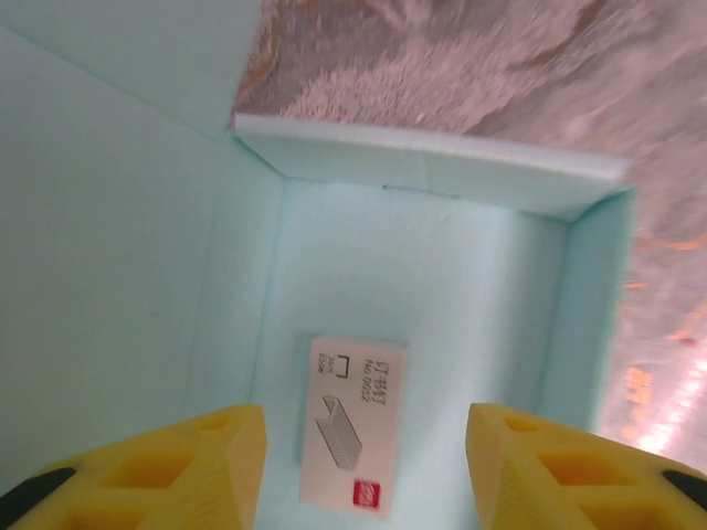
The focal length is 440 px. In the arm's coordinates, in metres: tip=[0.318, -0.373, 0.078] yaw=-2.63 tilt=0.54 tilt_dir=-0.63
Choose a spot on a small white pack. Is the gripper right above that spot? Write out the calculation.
Small white pack: pixel (351, 436)
Spot straight below the gripper: (397, 384)
Offset right in the picture ~ -0.014 m
Offset up in the picture ~ -0.017 m
Picture right, in the arm's axes = (cos(yaw), sin(yaw)) = (cos(-2.63), sin(-2.63)) = (-0.872, -0.490)
Picture up, in the arm's axes = (-sin(yaw), cos(yaw)) = (0.490, -0.872)
Move = offset right * picture right + offset up * picture up = -0.014 * (-0.872, -0.490) + (-0.017) * (0.490, -0.872) = (0.004, 0.022) m
New position = tip + move = (0.318, -0.373) + (0.004, 0.022) = (0.322, -0.351) m
Length of the move = sqrt(0.004**2 + 0.022**2) = 0.022 m
Lined up (within 0.02 m)? 0.022 >= 0.02, so no
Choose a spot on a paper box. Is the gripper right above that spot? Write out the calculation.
Paper box: pixel (442, 277)
Spot straight below the gripper: (397, 384)
Offset right in the picture ~ 0.013 m
Offset up in the picture ~ 0.033 m
Picture right, in the arm's axes = (cos(yaw), sin(yaw)) = (cos(-2.63), sin(-2.63)) = (-0.872, -0.490)
Picture up, in the arm's axes = (-sin(yaw), cos(yaw)) = (0.490, -0.872)
Move = offset right * picture right + offset up * picture up = 0.013 * (-0.872, -0.490) + 0.033 * (0.490, -0.872) = (0.005, -0.035) m
New position = tip + move = (0.318, -0.373) + (0.005, -0.035) = (0.323, -0.408) m
Length of the move = sqrt(0.005**2 + (-0.035)**2) = 0.035 m
Lined up (within 0.02 m)? 0.035 >= 0.02, so no
